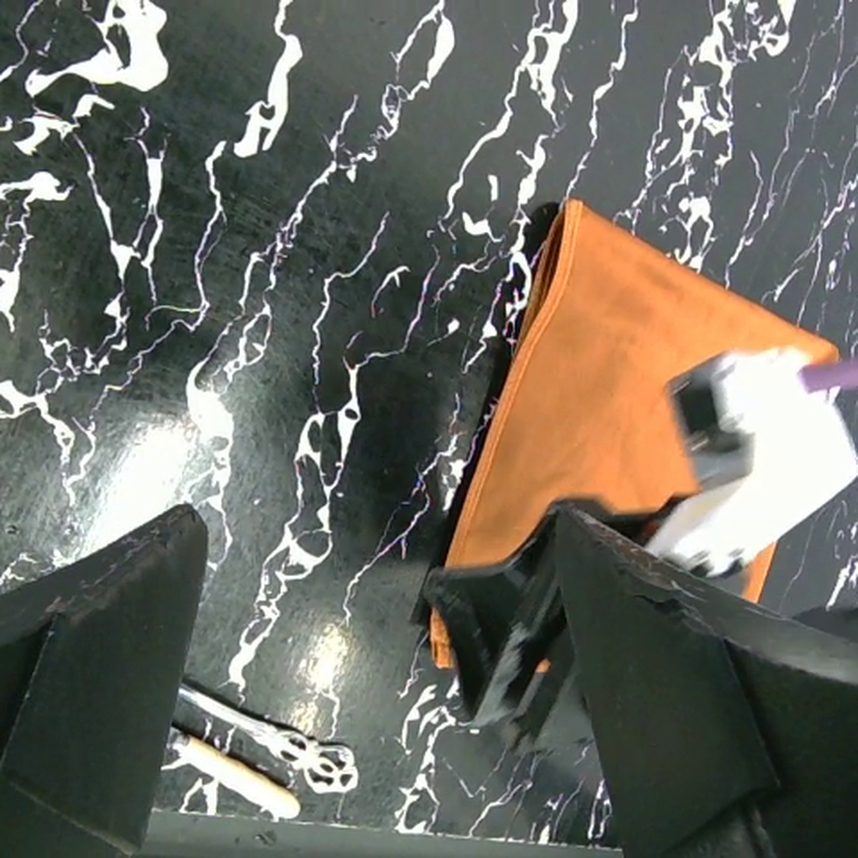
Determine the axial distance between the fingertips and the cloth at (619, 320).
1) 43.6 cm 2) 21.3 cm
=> 2
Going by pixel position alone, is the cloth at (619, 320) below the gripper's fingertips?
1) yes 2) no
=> 2
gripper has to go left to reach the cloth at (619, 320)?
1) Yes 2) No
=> 2
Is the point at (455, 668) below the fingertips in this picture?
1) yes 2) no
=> 1
